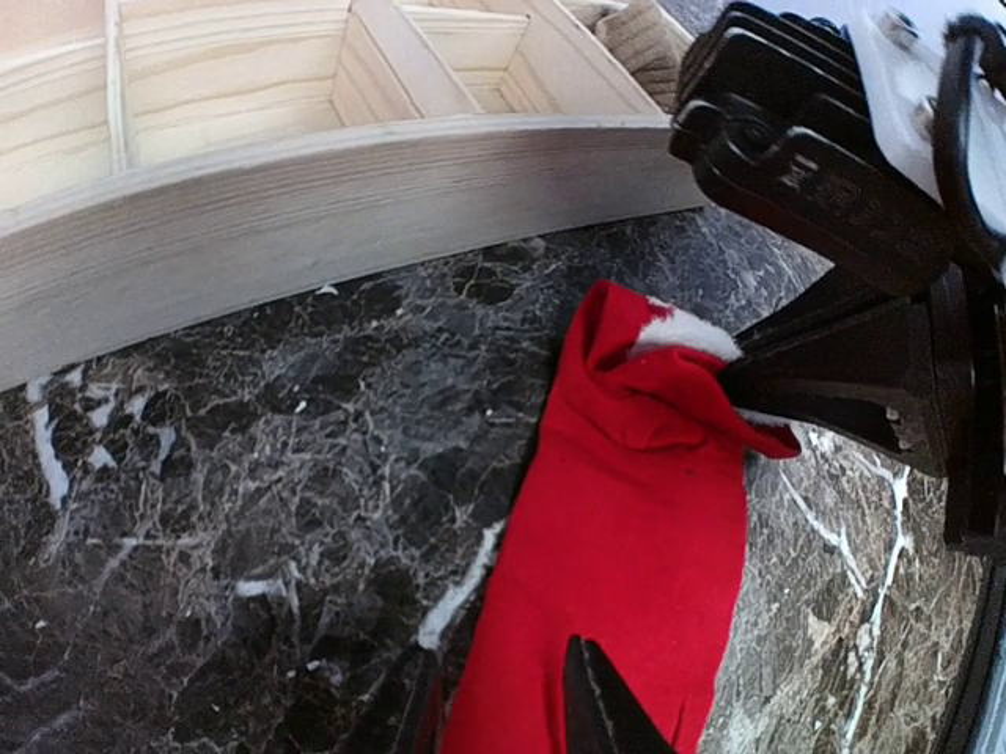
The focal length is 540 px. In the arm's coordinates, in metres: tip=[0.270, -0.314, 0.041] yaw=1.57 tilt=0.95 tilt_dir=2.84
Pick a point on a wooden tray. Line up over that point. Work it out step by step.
Wooden tray: at (211, 157)
Spot straight below the gripper: (448, 654)
Offset right in the image ≈ -0.066 m
Offset up in the image ≈ 0.082 m
Image right, in the arm's axes = (cos(yaw), sin(yaw)) = (cos(1.57), sin(1.57)) = (0.001, 1.000)
Image up, in the arm's axes = (-sin(yaw), cos(yaw)) = (-1.000, 0.001)
Move = offset right × image right + offset up × image up = -0.066 × (0.001, 1.000) + 0.082 × (-1.000, 0.001) = (-0.082, -0.066) m
Target = tip + move = (0.270, -0.314) + (-0.082, -0.066) = (0.188, -0.380) m
Length of the move = √((-0.082)² + (-0.066)²) = 0.105 m
Lined up before the move (within 0.02 m)? 0.105 ≥ 0.02, so no
